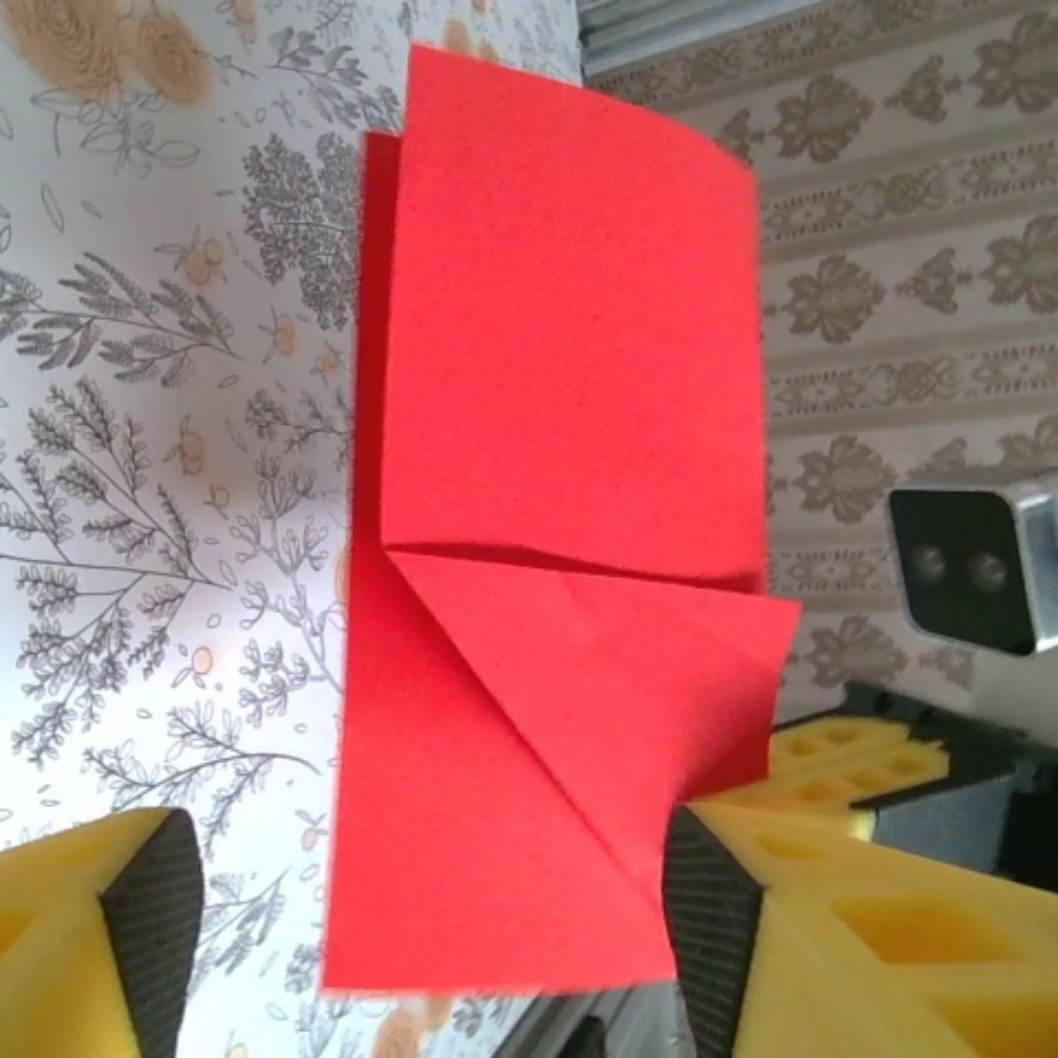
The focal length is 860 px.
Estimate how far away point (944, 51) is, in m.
0.62
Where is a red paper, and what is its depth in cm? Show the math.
Position in the image: (567, 638)
Edges: (550, 990), (596, 94)
Size in the image = √((596 - 550)² + (990 - 94)²) = 897 px
Actual size ≈ 18.9 cm
Distance from the camera = focal length · actual size / size in the image = 860 · 18.9 / 897 = 18.1 cm
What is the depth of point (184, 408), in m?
0.28
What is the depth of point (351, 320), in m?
0.36
